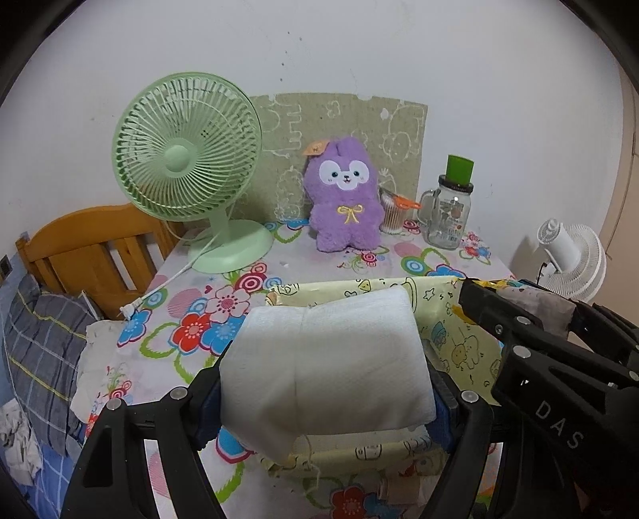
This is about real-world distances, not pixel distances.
**Question:** Please compute the straight-line distance between point (x=421, y=230) and point (x=141, y=215).
**Answer:** Approx. 26 in

**Question:** Which of point (x=143, y=282) or the folded white towel at (x=326, y=359) is the shorter distance from the camera? Don't guess: give not visible if it isn't shown.
**Answer:** The folded white towel at (x=326, y=359)

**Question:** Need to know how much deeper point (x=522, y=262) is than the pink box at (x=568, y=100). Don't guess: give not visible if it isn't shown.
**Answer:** not visible

